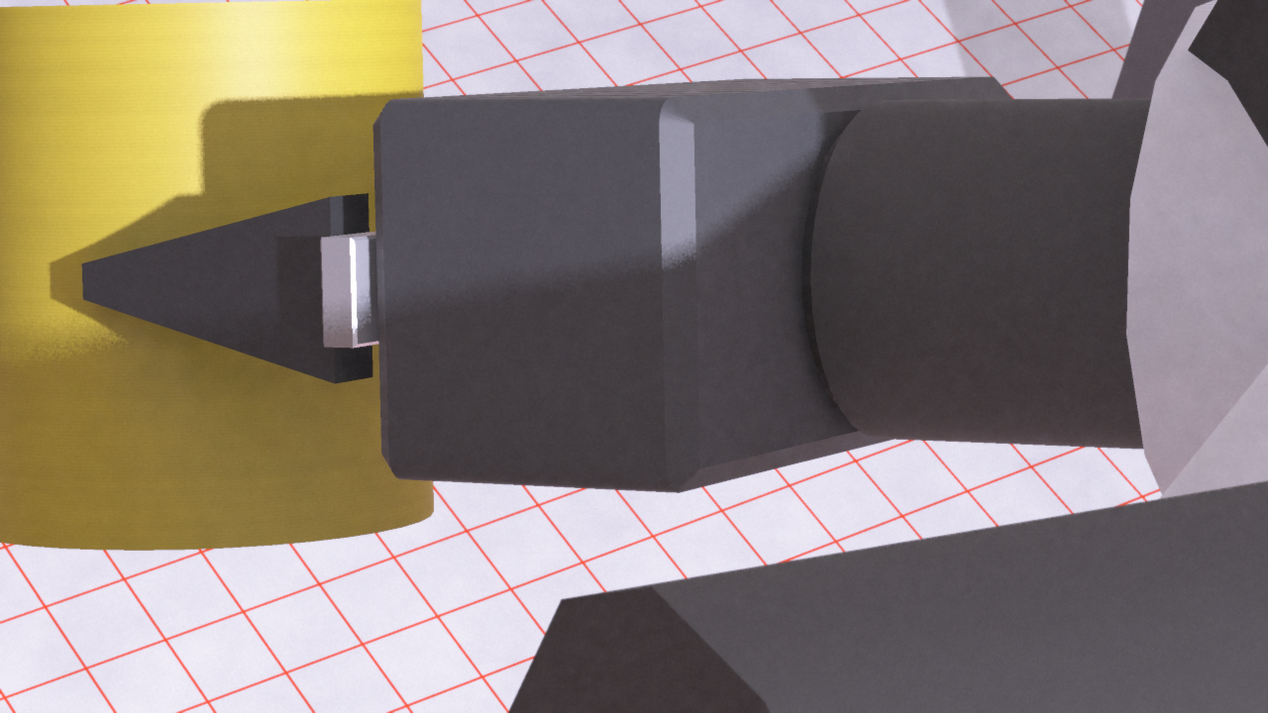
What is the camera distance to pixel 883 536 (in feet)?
7.017

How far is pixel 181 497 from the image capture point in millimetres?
615

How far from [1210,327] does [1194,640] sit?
20.6 centimetres

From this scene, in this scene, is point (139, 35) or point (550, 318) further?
point (139, 35)

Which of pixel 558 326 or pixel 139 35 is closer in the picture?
pixel 558 326

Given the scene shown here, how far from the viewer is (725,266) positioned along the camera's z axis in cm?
55.9

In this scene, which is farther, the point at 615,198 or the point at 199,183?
the point at 199,183

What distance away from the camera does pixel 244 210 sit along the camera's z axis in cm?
61.3

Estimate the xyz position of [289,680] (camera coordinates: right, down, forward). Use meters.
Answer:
(-0.175, 0.165, 1.999)

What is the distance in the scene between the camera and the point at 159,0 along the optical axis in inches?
92.78

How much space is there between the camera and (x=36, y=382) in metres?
0.620

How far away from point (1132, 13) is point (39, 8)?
76.36 inches

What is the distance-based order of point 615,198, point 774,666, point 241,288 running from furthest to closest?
point 241,288, point 615,198, point 774,666

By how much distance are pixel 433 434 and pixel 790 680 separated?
25.5 cm

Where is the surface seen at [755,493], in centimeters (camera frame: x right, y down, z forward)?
(6.6, 7.5, 214.6)

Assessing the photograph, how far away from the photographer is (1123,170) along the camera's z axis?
1.829ft

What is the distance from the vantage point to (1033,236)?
560mm

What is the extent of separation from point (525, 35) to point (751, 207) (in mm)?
1833

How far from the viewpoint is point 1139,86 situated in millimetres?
2134

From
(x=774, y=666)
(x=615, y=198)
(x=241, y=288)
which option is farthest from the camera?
(x=241, y=288)

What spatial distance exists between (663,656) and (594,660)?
0.058 feet

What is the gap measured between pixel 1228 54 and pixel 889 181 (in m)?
0.060

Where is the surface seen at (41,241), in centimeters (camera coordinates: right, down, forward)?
(-9.3, -1.8, 61.7)
